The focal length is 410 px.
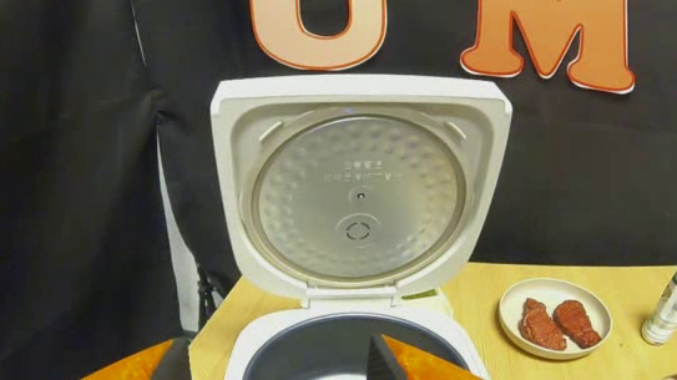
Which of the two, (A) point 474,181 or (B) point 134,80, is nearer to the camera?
(A) point 474,181

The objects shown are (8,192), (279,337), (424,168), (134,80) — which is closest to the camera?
(424,168)

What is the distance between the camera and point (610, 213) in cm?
72.5

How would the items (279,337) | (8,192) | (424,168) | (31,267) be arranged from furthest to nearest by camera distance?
1. (31,267)
2. (8,192)
3. (279,337)
4. (424,168)

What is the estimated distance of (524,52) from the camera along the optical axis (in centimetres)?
65.7

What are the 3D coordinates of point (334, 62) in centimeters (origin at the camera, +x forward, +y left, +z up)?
(77.7, 0.1, 29.3)

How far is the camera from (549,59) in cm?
64.6

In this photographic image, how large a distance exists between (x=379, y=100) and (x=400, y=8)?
0.522 meters

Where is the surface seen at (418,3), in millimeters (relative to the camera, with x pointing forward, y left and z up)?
(677, -166, 400)

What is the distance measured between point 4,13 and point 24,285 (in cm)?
57.7

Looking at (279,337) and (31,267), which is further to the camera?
(31,267)

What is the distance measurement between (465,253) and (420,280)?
0.200ft

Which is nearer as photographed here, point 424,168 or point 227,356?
point 424,168

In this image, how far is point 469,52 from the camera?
27.11 inches

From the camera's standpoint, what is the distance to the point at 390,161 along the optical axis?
32.9 cm

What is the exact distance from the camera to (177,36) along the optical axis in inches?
33.29

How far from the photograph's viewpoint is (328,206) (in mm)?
358

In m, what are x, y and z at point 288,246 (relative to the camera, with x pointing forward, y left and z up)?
(0.386, 0.048, -0.063)

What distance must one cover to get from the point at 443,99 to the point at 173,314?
1202mm

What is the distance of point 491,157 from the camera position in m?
0.314

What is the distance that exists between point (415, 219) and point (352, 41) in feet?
1.741

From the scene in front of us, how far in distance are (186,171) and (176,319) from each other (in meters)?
0.609

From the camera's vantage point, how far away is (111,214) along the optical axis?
0.820 m
